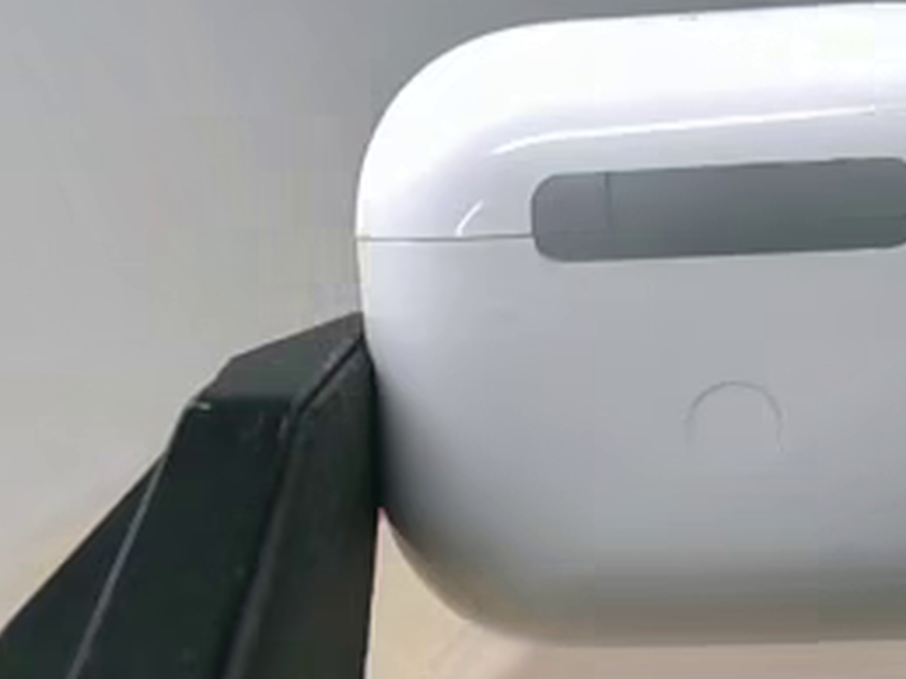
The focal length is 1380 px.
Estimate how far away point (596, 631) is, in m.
0.092
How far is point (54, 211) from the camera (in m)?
0.754
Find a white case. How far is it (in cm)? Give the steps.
Position in the image: (739, 292)
Edge pixels: (724, 15), (744, 638)
Size in pixels = sqrt((744 - 724)^2 + (638 - 15)^2) = 623 px
Physical size ≈ 4.1 cm
Distance from the camera = focal length * physical size / size in pixels = 1380 * 4.1 / 623 = 9.1 cm
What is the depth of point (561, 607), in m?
0.090
